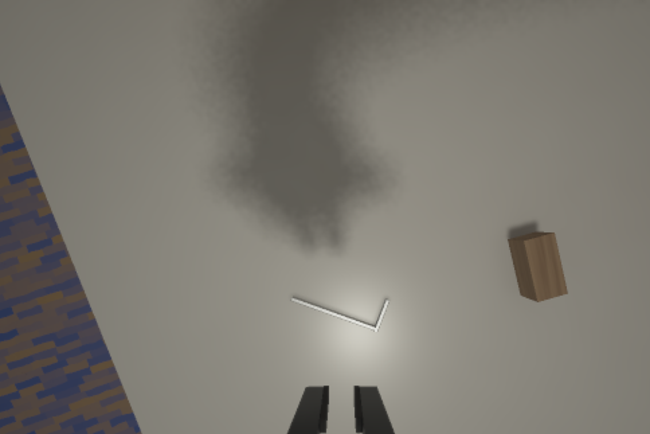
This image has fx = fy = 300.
The gap between the jaw tips and the hex key seen at <344, 316> is about 4.5 in.
To point straight at the spot at pixel <465, 207>, the robot's hand shifts in its camera picture up.
The gap from the gripper tips to the spot at pixel <625, 286> is around 10.3 in.
In the plane normal to the approach direction, the tool must move to align with the block seen at <537, 266> by 5.6 in to the right and 1.4 in up.
Taken left-right from the claw, the spot at pixel <454, 277> is located 3.5 in to the right.
In the photo, the spot at pixel <465, 207> is found to the right of the gripper.
